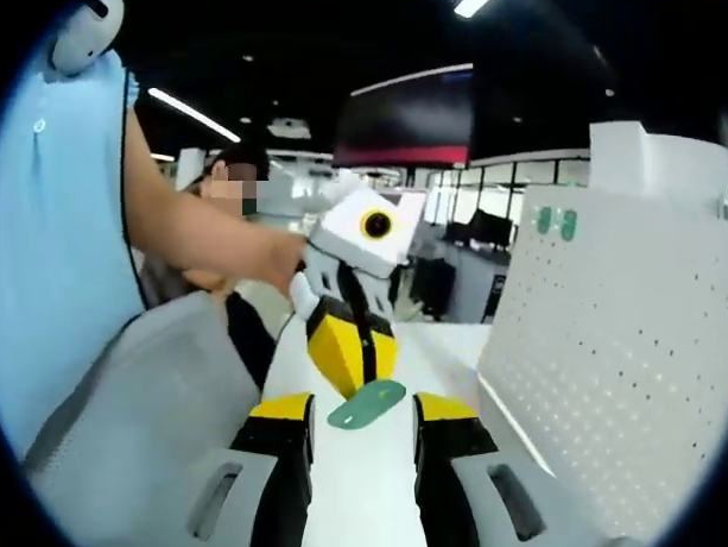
Q1. Check whether the distance from the camera to pixel (473,406) is below 2 ft. True or false?
A1. true

Q2. How far is pixel (562,253) from where the picture was taken? No need to be exact. Tell me briefly.
A2. The camera is 1 ft from pixel (562,253).

Q3. Work out how far pixel (542,285) is from the camera's viewpoint. No need to be exact. Tell me briefly.
A3. Roughly 1 ft from the viewpoint.

Q4. How much further away from here is pixel (444,183) than pixel (197,114)? No need to be exact. Tell me briefly.
A4. Close to 7 ft.

Q5. How far off is pixel (454,249) from whoever took this picture? No need to be exact. Tell me briefly.
A5. It's roughly 9 ft from the lens.

